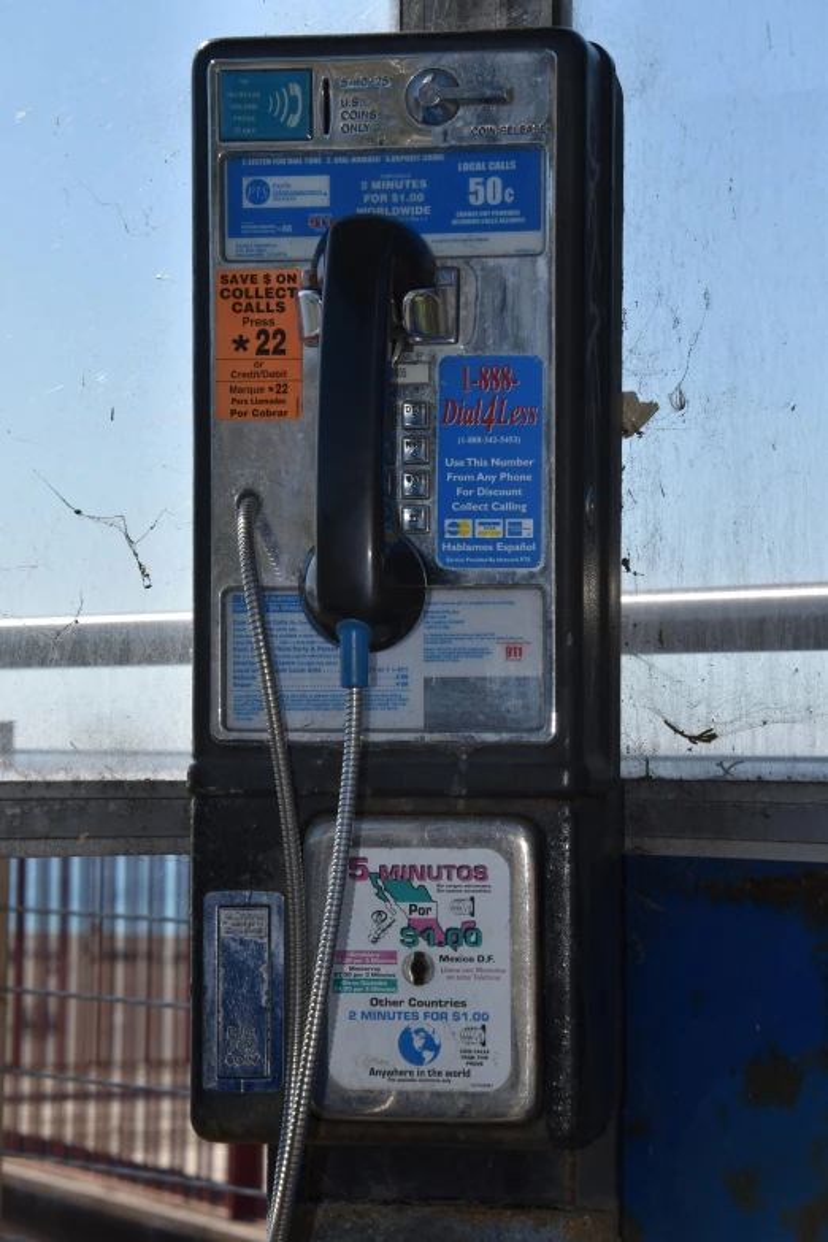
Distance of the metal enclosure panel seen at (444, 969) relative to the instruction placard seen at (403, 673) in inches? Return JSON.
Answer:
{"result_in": 5.6}
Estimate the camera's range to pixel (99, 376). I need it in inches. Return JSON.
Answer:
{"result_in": 52.7}
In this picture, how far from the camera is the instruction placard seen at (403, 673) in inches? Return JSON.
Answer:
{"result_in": 44.0}
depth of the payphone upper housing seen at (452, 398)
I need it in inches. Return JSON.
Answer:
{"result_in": 44.1}
